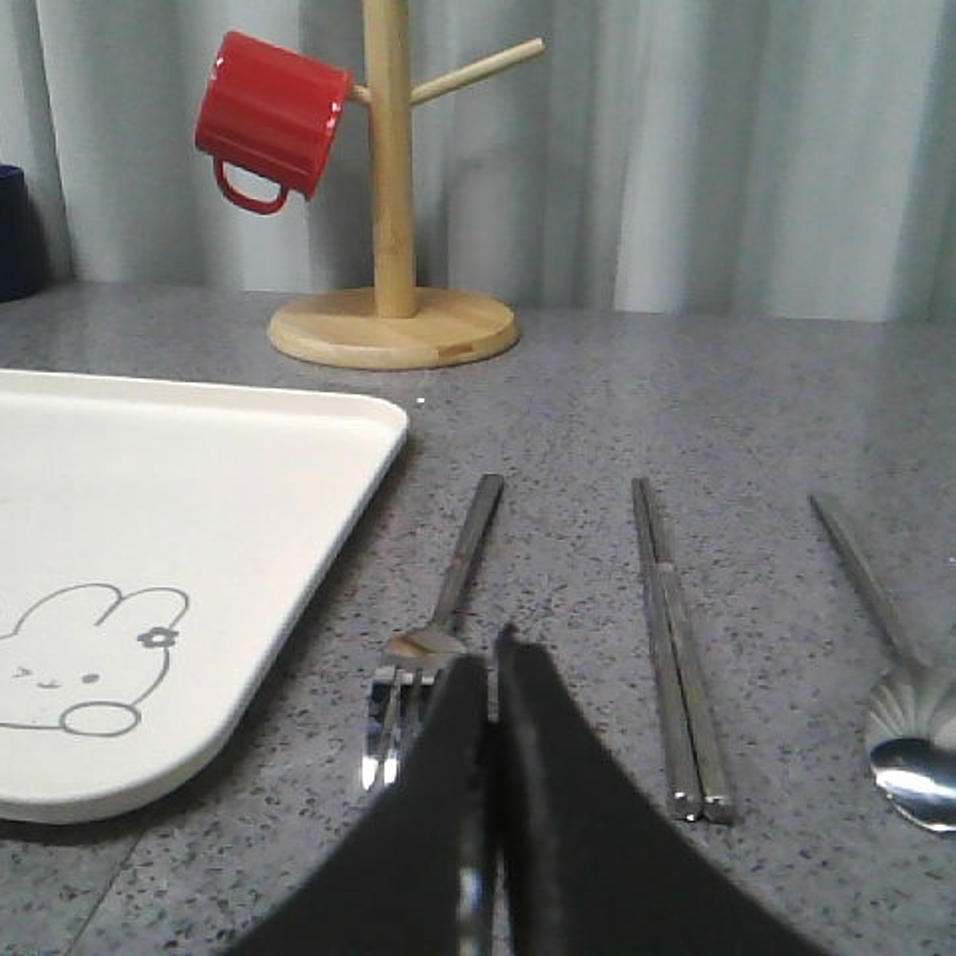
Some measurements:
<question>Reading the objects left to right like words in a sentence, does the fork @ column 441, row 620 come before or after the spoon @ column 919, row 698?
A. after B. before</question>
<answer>B. before</answer>
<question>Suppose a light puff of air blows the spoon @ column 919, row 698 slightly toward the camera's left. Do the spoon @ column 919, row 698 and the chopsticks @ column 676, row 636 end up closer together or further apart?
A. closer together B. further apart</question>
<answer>A. closer together</answer>
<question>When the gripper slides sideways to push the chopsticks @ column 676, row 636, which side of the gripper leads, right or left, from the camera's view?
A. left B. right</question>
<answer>B. right</answer>
